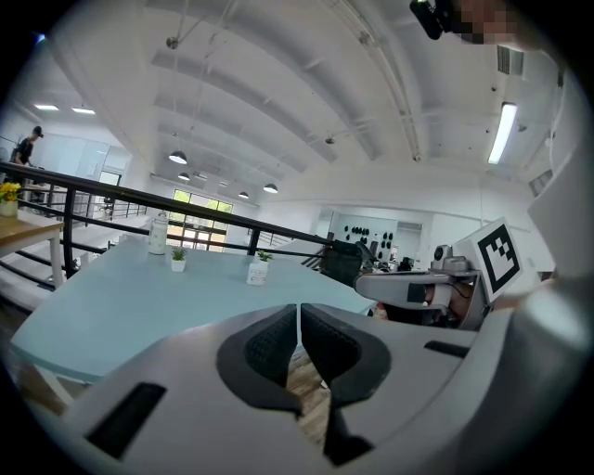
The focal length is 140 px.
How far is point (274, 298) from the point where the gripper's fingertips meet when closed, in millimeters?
410

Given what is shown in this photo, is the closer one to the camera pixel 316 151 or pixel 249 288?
pixel 249 288

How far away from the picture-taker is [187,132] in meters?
3.210

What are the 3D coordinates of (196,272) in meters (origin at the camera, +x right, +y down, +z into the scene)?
(-0.398, 0.145, 0.474)

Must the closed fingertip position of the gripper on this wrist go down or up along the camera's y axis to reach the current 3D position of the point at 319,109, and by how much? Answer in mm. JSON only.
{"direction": "up", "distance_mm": 2831}

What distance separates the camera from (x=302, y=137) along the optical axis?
3452 millimetres

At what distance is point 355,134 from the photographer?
2.641 meters

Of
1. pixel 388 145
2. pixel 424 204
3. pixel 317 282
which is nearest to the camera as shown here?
pixel 317 282

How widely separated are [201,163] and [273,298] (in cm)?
695.3

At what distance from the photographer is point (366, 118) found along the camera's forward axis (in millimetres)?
2239

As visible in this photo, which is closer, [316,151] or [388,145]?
[388,145]

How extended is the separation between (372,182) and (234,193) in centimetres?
633.7

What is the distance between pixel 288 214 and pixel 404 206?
13.325 feet

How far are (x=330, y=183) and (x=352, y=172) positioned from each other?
0.759 m

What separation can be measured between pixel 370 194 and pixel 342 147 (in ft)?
5.230

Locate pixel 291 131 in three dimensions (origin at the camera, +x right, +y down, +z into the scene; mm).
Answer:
(-142, -2783, 3216)

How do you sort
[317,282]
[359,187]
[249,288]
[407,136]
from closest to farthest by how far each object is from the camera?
[249,288] < [317,282] < [407,136] < [359,187]

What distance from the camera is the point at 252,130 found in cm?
350.3

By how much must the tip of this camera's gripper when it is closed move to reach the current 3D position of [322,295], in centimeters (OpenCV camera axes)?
(10.7, 21.8, 49.0)

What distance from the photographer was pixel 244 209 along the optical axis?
21.763ft

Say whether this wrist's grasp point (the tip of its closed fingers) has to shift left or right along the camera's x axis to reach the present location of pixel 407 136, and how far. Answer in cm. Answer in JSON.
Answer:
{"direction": "right", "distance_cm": 218.5}

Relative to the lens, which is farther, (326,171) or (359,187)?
(326,171)

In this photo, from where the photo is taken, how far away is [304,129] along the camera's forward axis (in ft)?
10.737

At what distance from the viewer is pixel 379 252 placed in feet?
14.689

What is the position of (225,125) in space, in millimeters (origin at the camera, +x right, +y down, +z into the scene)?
(-2141, -3274, 3248)

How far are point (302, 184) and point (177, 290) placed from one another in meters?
5.359

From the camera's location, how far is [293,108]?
257.9cm
